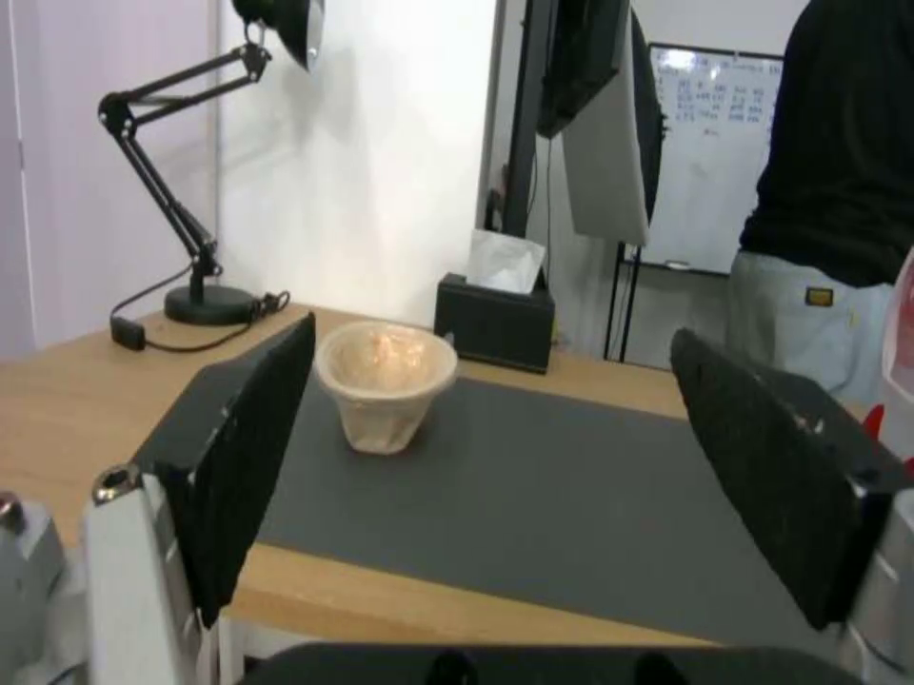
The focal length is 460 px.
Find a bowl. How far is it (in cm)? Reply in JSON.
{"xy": [382, 372], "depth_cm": 56.7}
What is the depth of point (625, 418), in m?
0.65
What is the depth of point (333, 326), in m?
0.85
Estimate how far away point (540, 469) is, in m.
0.49
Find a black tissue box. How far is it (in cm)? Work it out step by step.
Location: (503, 329)
Endpoints: (435, 314), (552, 325)
Span in pixels = sqrt((552 - 435)**2 + (325 - 314)**2) = 118 px
Real span ~ 19.5 cm
Depth = focal length * real span / span in pixels = 460 * 19.5 / 118 = 76.0 cm
